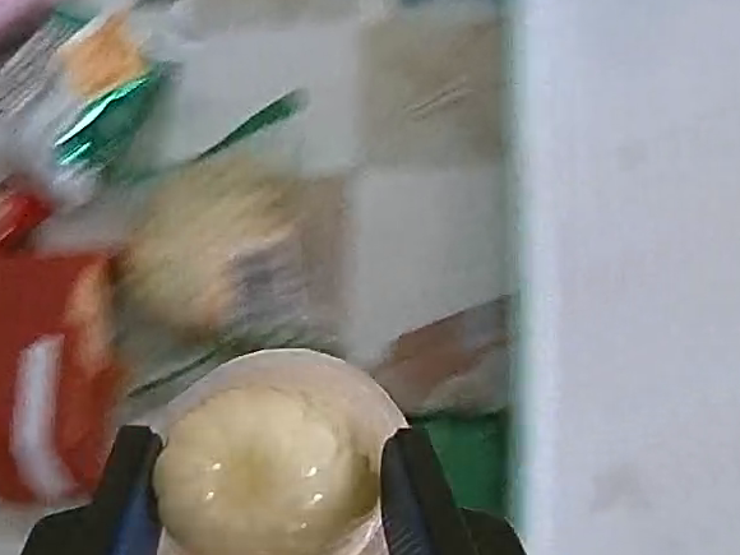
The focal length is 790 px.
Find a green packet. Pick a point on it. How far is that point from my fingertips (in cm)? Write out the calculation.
Where the fingertips would meet: pixel (269, 458), depth ~ 12.9 cm
Green packet: pixel (68, 106), depth ~ 24.8 cm
Ahead = object depth - fingertip depth = 24.8 - 12.9 = 11.9 cm
Right of the fingertips ~ -6.4 cm
Down from the fingertips ~ -8.0 cm
Total distance = sqrt(ahead**2 + right**2 + down**2) = sqrt(11.9**2 + (-6.4)**2 + (-8.0)**2) = 15.7 cm
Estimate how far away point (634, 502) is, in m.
0.175
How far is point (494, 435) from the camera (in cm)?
17.3
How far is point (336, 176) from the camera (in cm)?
24.1
